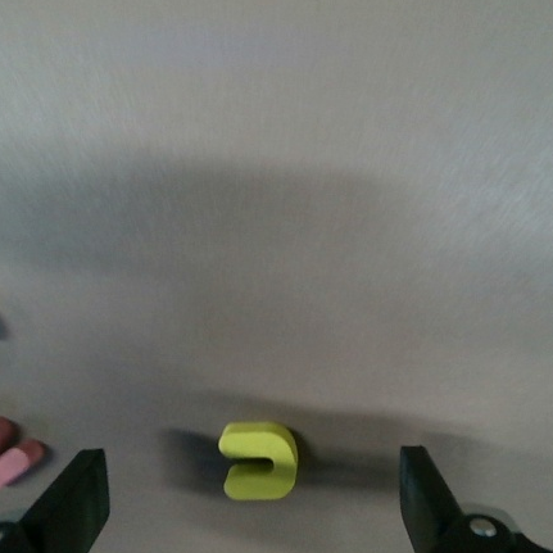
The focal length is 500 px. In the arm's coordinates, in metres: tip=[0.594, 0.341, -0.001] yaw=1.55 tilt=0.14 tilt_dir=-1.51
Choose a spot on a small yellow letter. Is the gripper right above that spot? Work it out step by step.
Small yellow letter: pixel (261, 459)
Where the gripper would land: (254, 454)
Error right in the image ≈ 0.002 m
Error up in the image ≈ -0.002 m
Image right, in the arm's axes = (cos(yaw), sin(yaw)) = (cos(1.55), sin(1.55)) = (0.021, 1.000)
Image up, in the arm's axes = (-sin(yaw), cos(yaw)) = (-1.000, 0.021)
Move = error right · image right + error up · image up = 0.002 · (0.021, 1.000) + (-0.002) · (-1.000, 0.021) = (0.002, 0.002) m
Target = tip + move = (0.594, 0.341) + (0.002, 0.002) = (0.596, 0.343) m
Distance to move = √(0.002² + 0.002²) = 0.003 m
Lined up (within 0.02 m)? 0.003 < 0.02, so yes
